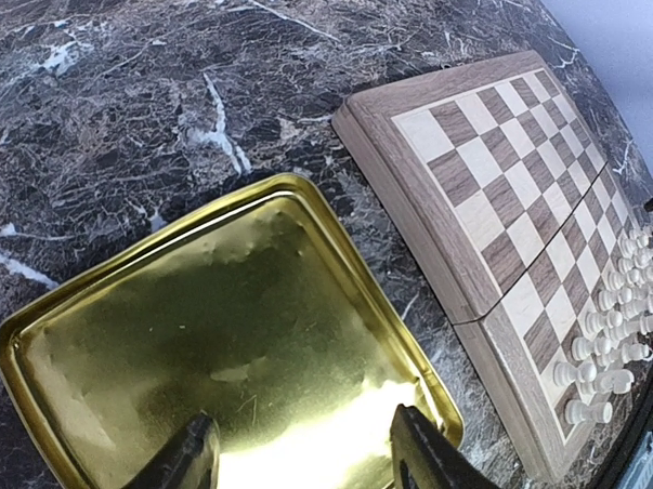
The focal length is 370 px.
The approach-axis offset between the TCP and the board at (483, 163) is 6.0 in.
Depth-wise, along the approach, the white pawn at (577, 412) lies in front of the fingers by 1.9 in.
To grasp the gold tray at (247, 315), the jaws have to slide left.
